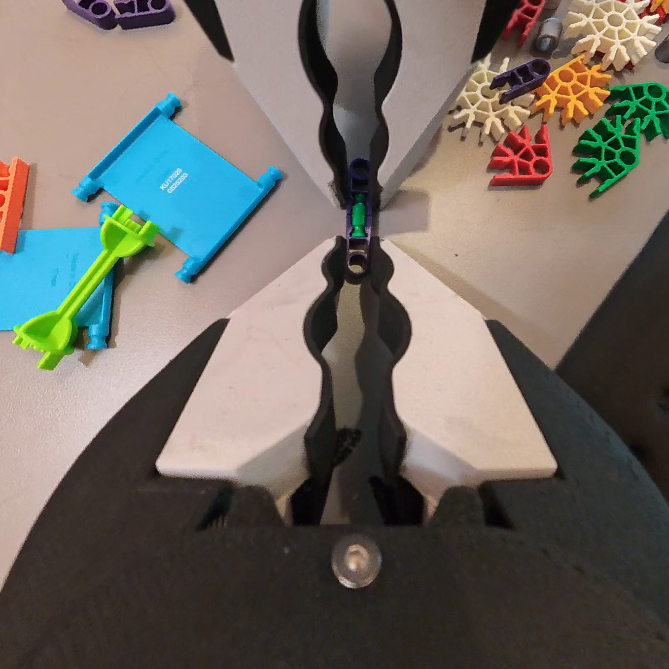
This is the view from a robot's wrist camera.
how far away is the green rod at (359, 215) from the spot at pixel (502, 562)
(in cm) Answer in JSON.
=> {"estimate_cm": 11.9}
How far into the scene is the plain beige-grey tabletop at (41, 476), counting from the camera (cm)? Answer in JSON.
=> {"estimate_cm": 15.0}
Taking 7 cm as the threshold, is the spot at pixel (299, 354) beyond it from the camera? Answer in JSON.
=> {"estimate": true}
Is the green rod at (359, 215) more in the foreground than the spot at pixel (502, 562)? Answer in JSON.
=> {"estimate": false}
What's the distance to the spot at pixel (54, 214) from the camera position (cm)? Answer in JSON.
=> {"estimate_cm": 15.8}
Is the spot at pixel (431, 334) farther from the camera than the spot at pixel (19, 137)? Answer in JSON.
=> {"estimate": false}
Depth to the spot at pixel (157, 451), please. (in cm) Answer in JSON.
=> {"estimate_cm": 7.1}
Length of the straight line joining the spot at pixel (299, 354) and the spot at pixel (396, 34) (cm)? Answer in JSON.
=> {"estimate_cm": 8.3}
